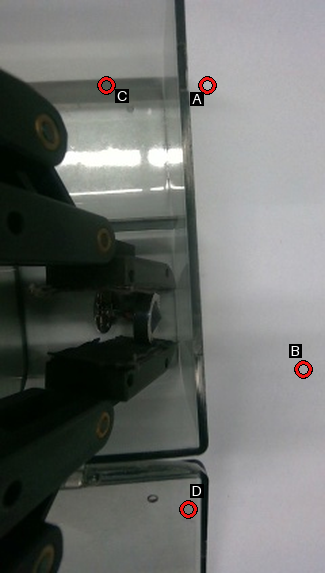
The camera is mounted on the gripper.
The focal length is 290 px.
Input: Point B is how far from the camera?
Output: roughly 11.8 cm
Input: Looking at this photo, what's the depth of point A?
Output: roughly 10.9 cm
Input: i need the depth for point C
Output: roughly 10.6 cm
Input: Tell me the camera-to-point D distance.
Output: roughly 9.0 cm
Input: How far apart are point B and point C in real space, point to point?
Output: roughly 13.3 cm
